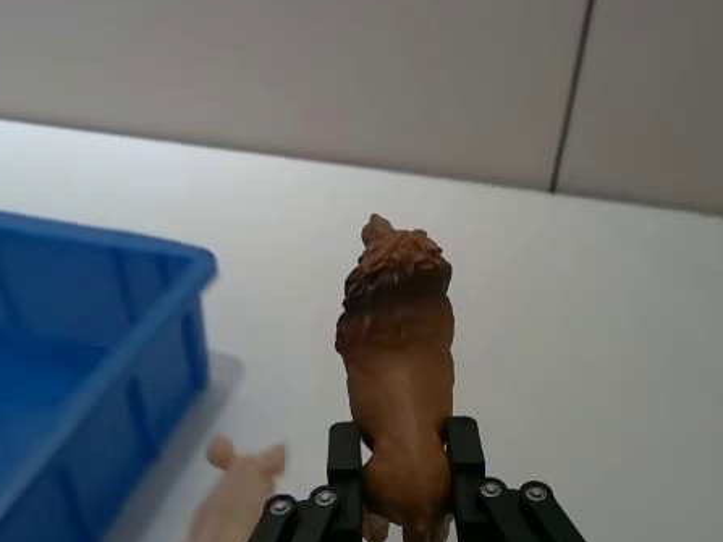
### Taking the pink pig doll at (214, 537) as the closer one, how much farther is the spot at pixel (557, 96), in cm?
29.1 cm

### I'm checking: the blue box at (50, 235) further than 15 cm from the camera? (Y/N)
Y

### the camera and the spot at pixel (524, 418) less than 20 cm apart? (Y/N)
N

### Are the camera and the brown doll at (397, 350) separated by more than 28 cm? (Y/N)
N

